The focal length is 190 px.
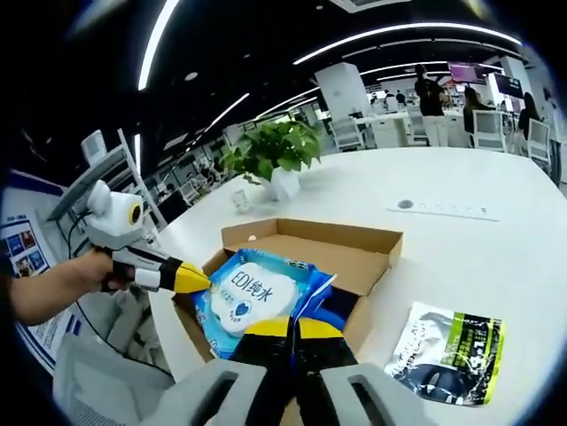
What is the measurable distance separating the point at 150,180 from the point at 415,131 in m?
6.955

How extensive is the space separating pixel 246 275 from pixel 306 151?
20.75 inches

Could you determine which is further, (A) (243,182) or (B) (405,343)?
(A) (243,182)

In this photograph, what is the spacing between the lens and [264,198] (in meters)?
0.831

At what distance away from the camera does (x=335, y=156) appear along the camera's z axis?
1.023 m

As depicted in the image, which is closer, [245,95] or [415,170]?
[415,170]

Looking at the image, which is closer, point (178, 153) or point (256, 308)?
point (256, 308)

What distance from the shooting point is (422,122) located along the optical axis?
191.4cm

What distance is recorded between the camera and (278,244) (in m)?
0.377

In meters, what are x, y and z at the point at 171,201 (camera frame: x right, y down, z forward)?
(-1.770, -0.383, 2.341)

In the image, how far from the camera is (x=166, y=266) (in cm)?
18.1

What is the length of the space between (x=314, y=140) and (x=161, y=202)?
250.7 centimetres

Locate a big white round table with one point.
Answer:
[478, 257]

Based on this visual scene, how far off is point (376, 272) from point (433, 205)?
0.287 metres

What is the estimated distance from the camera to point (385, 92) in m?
4.239

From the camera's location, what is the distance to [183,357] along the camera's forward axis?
0.253 m

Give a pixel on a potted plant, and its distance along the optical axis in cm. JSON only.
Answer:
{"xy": [275, 155], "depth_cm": 59.2}

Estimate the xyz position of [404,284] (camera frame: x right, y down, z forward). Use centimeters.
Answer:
(17.1, 8.6, 23.8)

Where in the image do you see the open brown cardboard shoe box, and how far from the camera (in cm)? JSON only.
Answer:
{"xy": [359, 244], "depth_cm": 32.2}

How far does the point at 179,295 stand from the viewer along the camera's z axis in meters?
0.287
